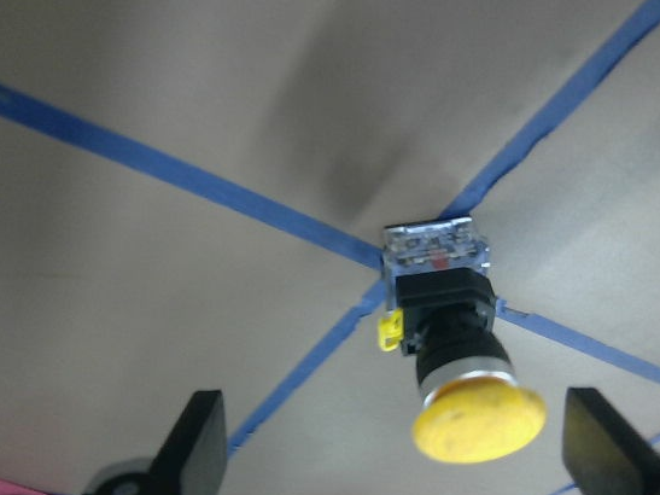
[request] i need the depth for the point at (415, 229)
[reply] 19.8 cm.
[request] Which of the point at (381, 106) or the point at (223, 384) is the shorter distance from the camera?
[reply] The point at (381, 106).
[request] Give the depth of the point at (448, 279) relative to the camera.
[reply] 17.8 cm.
